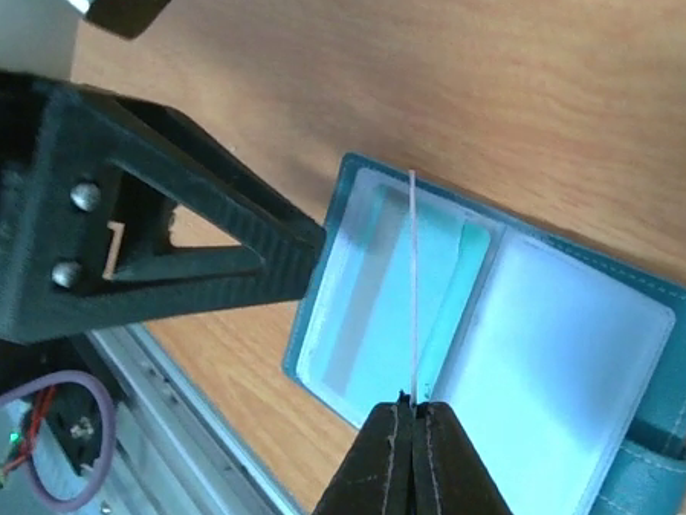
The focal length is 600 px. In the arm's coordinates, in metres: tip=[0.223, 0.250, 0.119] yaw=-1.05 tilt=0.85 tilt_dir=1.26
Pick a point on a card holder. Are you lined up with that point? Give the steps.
Card holder: pixel (573, 373)
Going straight down, the gripper lands at: (611, 377)
Offset right in the picture: about -0.011 m
Offset up in the picture: about 0.001 m
Picture right, in the arm's axes = (cos(yaw), sin(yaw)) = (cos(-1.05), sin(-1.05)) = (0.498, -0.867)
Picture up, in the arm's axes = (-sin(yaw), cos(yaw)) = (0.867, 0.498)
Move = offset right * picture right + offset up * picture up = -0.011 * (0.498, -0.867) + 0.001 * (0.867, 0.498) = (-0.005, 0.010) m
Target = tip + move = (0.223, 0.250) + (-0.005, 0.010) = (0.218, 0.260) m
Distance to move = sqrt((-0.005)^2 + 0.010^2) = 0.011 m
Lined up (within 0.02 m)? 0.011 < 0.02, so yes
